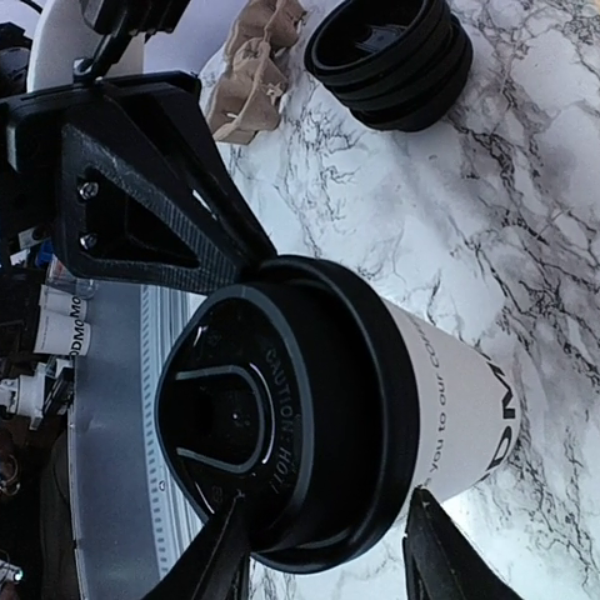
The horizontal and vertical correction to target the black lid at column 288, row 409 is 0.9 cm to the left and 2.5 cm up.
Counting only the direction the gripper points, the black lid at column 288, row 409 is ahead of the jaw tips by 1.1 cm.
